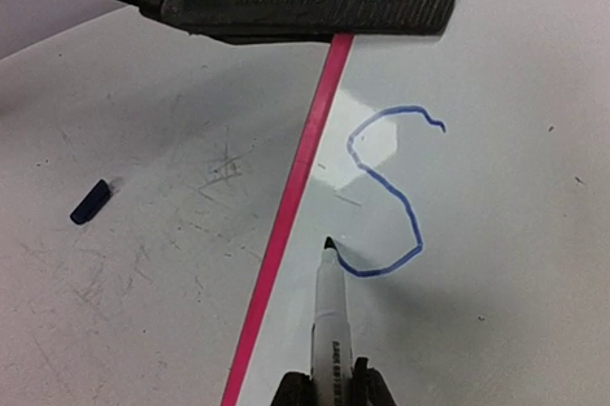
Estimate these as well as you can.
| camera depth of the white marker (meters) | 0.105 |
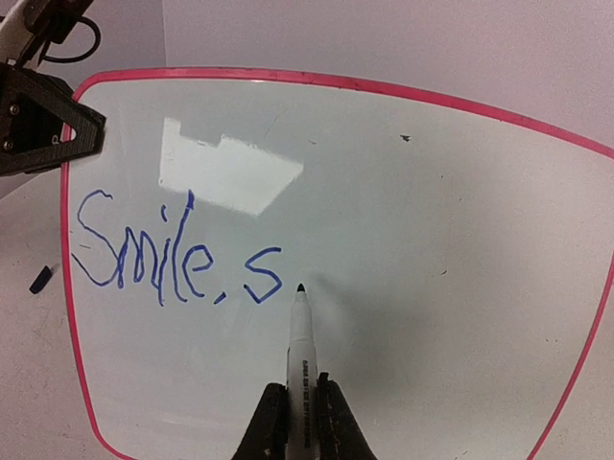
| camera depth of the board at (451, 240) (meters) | 0.150 |
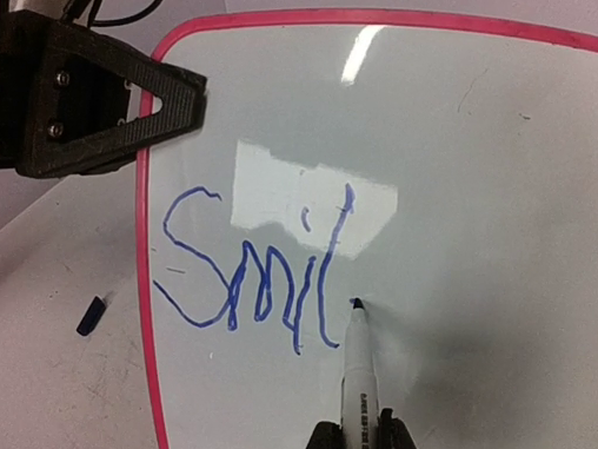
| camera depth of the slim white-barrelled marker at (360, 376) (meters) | 0.108 |
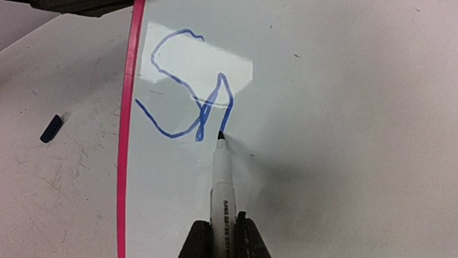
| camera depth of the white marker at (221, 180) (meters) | 0.113 |
